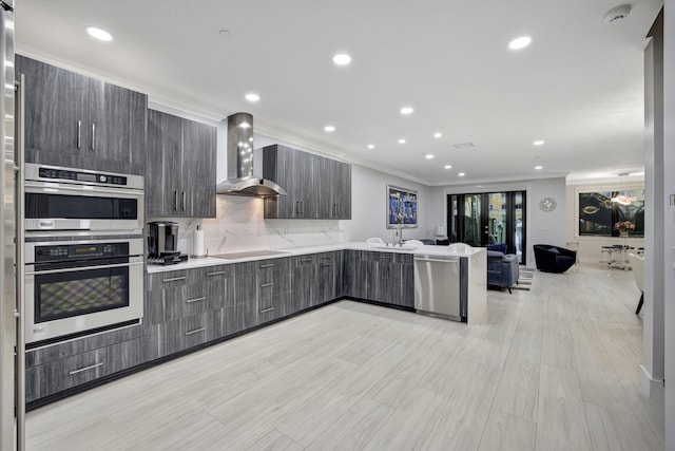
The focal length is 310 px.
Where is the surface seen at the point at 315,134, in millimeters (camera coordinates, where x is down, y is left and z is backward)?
(-1405, 335, -4750)

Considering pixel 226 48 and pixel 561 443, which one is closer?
pixel 561 443

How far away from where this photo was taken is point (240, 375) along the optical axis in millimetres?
2504

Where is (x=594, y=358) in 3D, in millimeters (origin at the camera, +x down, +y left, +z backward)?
(1232, -2381, -2842)

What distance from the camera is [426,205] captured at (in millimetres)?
10312

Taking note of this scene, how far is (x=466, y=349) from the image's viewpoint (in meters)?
3.05

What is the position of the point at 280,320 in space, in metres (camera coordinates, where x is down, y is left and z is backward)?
(1.17, 0.71, -3.78)

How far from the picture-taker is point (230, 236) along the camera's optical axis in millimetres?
3955

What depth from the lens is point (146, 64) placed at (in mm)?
2652

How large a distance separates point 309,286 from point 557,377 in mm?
2744

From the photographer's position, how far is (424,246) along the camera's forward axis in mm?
4801

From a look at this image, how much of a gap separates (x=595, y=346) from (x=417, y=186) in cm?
680

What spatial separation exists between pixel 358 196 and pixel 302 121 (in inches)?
104

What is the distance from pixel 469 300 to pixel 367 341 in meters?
1.45

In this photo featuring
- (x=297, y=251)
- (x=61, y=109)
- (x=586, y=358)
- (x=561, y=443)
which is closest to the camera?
(x=561, y=443)

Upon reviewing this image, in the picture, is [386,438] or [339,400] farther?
[339,400]

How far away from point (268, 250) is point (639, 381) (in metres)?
3.92

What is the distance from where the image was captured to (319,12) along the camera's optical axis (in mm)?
1980

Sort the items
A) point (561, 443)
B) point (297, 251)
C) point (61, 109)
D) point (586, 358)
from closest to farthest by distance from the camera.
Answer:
1. point (561, 443)
2. point (61, 109)
3. point (586, 358)
4. point (297, 251)

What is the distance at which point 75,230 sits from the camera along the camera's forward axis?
2195mm

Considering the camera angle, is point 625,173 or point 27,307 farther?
point 625,173

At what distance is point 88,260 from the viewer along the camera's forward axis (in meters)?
2.25

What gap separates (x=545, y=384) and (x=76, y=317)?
354cm
